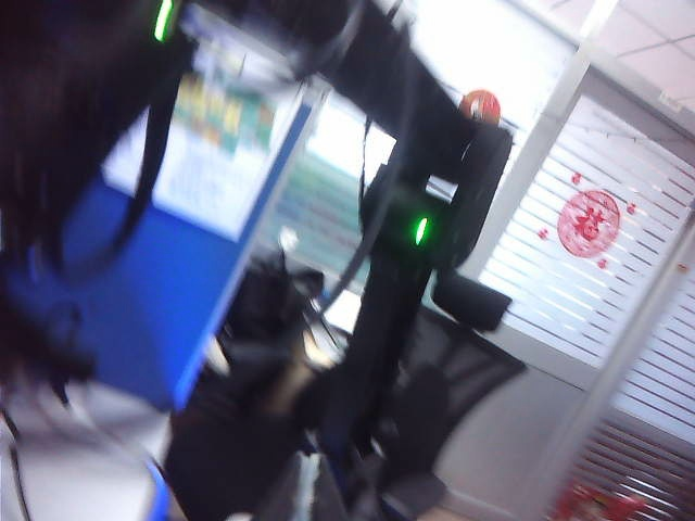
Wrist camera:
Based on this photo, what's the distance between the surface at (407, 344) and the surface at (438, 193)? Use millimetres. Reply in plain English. The segment joining the surface at (407, 344) and the surface at (438, 193) has a length of 141 mm.
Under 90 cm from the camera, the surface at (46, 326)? yep
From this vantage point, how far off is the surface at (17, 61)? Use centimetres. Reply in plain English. Looking through the camera, the surface at (17, 61) is about 17.0 cm away.
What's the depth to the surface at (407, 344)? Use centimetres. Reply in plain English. Looking through the camera, the surface at (407, 344) is about 43.3 cm away.
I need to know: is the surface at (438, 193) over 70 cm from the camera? nope
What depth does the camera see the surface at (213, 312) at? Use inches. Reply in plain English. Looking through the camera, the surface at (213, 312) is about 24.0 in away.
